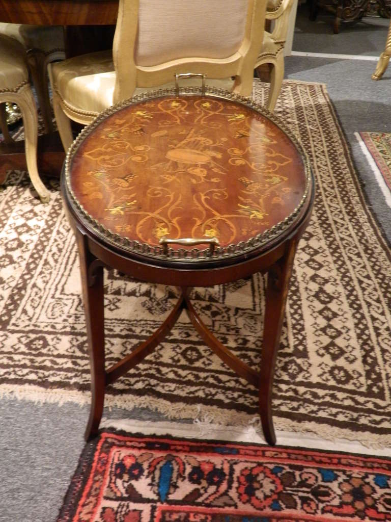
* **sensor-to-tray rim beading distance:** 1.2 m
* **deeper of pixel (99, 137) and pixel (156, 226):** Pixel (99, 137)
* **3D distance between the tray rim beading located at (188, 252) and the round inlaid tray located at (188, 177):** 0.2 m
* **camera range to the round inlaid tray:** 1.3 m
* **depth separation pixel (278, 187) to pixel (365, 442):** 0.2 m
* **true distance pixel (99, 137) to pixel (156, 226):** 0.3 m
